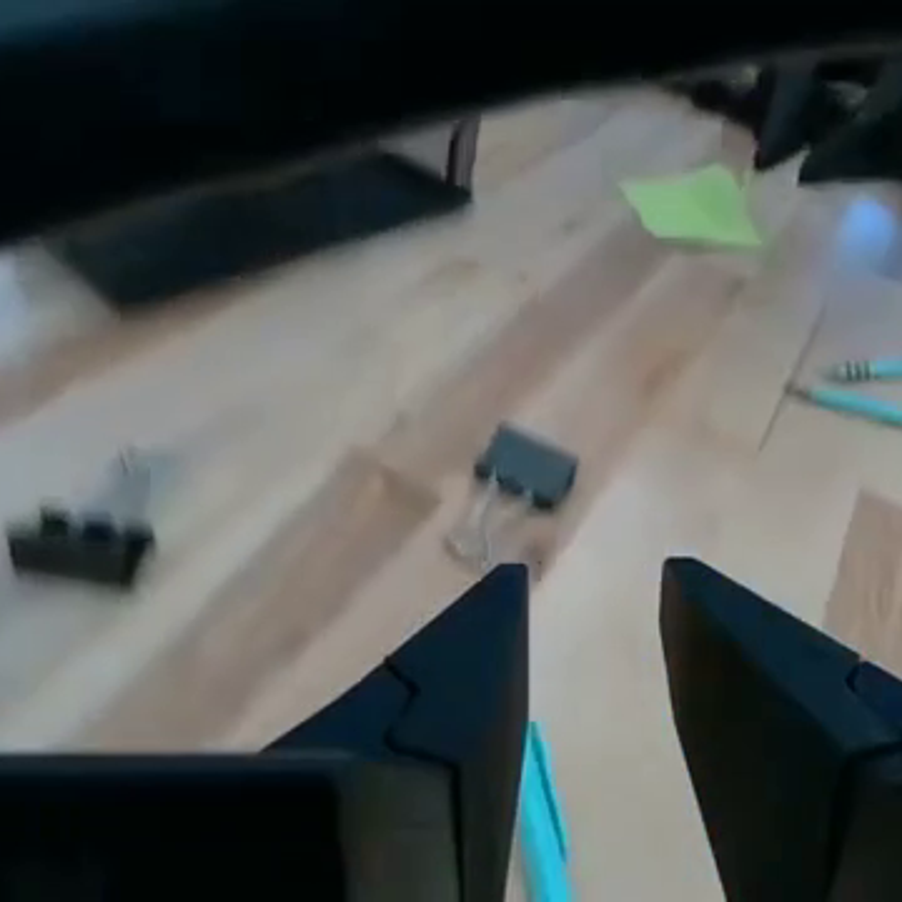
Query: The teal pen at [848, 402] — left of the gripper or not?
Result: no
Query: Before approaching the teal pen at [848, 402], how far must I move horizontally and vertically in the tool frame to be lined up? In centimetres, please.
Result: right: 14.0 centimeters, down: 4.9 centimeters
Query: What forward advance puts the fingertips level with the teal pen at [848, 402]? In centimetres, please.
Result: 27.0 centimeters
